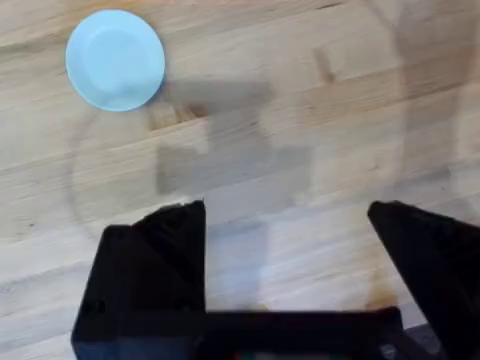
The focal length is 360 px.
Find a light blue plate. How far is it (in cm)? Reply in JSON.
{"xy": [115, 59], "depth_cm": 43.1}
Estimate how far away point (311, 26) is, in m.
0.444
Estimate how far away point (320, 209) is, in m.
0.481
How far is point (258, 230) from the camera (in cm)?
47.9
